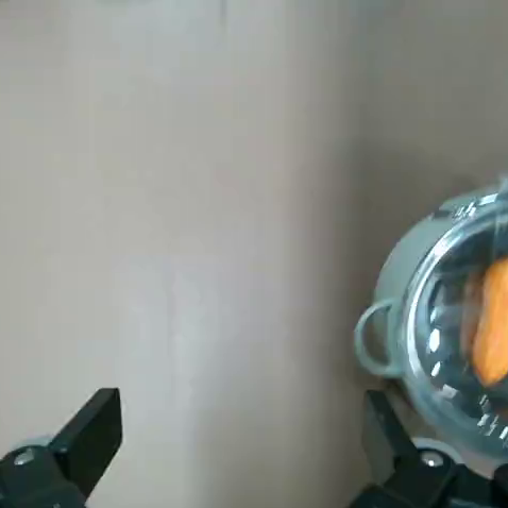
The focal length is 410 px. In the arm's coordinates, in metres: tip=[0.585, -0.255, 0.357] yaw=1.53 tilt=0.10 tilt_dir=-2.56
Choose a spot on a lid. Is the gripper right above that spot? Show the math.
Lid: pixel (502, 326)
Going straight down, the gripper lands at: (281, 289)
Offset right in the picture ≈ 0.223 m
Offset up in the picture ≈ -0.028 m
Picture right, in the arm's axes = (cos(yaw), sin(yaw)) = (cos(1.53), sin(1.53)) = (0.041, 0.999)
Picture up, in the arm's axes = (-sin(yaw), cos(yaw)) = (-0.999, 0.041)
Move = offset right × picture right + offset up × picture up = 0.223 × (0.041, 0.999) + (-0.028) × (-0.999, 0.041) = (0.037, 0.222) m
Goal = tip + move = (0.585, -0.255) + (0.037, 0.222) = (0.622, -0.033) m
Length of the move = √(0.037² + 0.222²) = 0.225 m
Lined up (within 0.02 m)? 0.225 ≥ 0.02, so no
